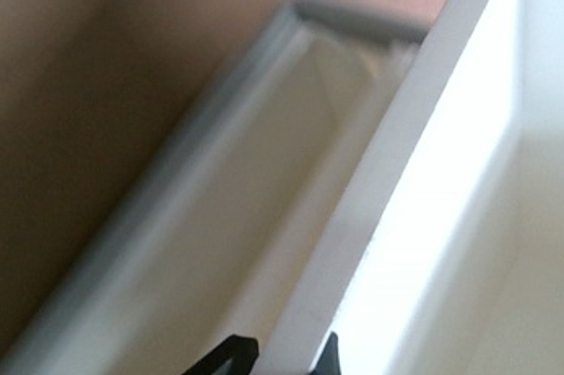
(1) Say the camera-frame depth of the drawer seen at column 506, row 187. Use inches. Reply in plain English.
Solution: The distance between the lens and the drawer seen at column 506, row 187 is 11.9 inches.
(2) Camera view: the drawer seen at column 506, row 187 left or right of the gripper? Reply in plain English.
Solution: For alignment with the drawer seen at column 506, row 187, the direction of travel is right.
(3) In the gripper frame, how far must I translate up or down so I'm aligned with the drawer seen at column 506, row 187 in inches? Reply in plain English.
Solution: Aligning the fingers with the drawer seen at column 506, row 187, as seen in the wrist camera, takes a vertical move of 0.8 inches up.
